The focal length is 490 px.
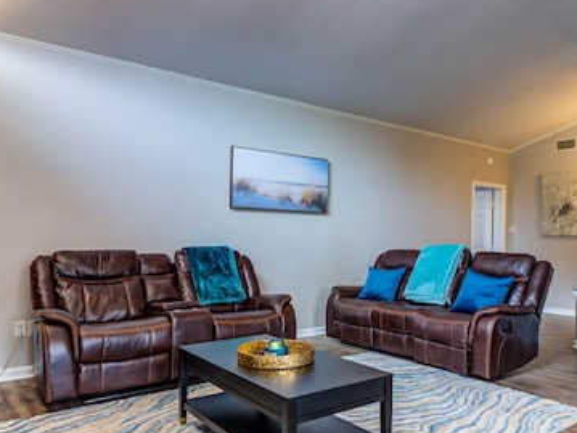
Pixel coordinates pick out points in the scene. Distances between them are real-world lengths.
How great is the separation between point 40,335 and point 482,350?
292cm

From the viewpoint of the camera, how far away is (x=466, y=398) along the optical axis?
2936mm

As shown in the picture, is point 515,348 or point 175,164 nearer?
point 515,348

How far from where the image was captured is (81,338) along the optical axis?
122 inches

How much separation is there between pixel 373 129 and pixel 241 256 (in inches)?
95.5

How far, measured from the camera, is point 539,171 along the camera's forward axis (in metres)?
6.81

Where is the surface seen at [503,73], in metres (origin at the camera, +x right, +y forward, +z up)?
(2.22, 4.87, 1.46)

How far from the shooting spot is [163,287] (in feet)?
13.2

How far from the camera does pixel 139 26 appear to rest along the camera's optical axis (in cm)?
382

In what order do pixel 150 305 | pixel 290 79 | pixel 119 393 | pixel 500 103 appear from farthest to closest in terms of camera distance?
pixel 500 103 > pixel 290 79 > pixel 150 305 > pixel 119 393

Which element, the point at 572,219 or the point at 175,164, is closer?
the point at 175,164

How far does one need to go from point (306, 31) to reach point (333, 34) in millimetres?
235

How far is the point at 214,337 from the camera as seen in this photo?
3520mm

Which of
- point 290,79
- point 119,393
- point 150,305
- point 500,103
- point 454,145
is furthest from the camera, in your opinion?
point 454,145

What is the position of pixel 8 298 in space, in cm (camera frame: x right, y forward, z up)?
(-200, 380, -61)

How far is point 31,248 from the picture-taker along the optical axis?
3.91 m

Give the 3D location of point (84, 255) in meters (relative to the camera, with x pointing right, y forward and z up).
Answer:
(-1.49, 3.86, -0.30)

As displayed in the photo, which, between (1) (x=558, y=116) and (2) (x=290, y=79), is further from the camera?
(1) (x=558, y=116)

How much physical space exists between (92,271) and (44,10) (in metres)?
1.78

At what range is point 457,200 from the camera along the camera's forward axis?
262 inches

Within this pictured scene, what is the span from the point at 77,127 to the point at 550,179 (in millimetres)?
5917

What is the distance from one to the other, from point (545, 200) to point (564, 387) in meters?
4.18

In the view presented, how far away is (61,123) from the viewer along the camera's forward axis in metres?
4.09
